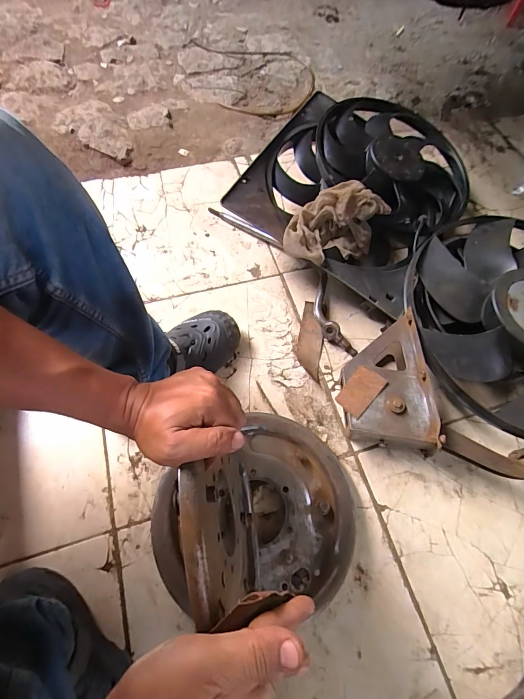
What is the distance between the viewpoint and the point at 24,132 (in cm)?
26.9

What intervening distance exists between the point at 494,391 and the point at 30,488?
0.812m

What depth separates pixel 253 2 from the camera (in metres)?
1.145

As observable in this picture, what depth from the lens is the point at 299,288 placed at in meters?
0.747

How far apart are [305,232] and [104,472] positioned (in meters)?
0.555

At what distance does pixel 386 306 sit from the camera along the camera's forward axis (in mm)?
680

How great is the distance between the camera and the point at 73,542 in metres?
0.527

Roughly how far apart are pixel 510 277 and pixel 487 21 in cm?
97.9

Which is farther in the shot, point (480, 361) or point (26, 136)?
point (480, 361)

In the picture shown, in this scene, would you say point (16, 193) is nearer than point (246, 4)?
Yes

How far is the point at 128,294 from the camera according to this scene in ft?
1.375

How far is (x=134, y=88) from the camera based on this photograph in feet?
3.226

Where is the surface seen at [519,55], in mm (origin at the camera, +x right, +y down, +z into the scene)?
(718, -818, 977)

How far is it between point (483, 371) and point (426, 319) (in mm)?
134

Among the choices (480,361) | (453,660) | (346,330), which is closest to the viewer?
(453,660)

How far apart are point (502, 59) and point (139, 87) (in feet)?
3.339

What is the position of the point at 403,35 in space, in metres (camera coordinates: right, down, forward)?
(0.422, -0.934, 1.045)

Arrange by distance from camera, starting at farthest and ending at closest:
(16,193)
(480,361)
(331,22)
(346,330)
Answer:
(331,22), (346,330), (480,361), (16,193)

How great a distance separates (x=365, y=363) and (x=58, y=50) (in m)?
1.288

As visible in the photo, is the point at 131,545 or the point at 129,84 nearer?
the point at 131,545

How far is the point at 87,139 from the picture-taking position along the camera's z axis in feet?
2.830

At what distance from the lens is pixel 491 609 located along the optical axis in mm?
504

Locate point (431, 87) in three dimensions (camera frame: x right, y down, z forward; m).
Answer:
(0.470, -0.727, 0.975)
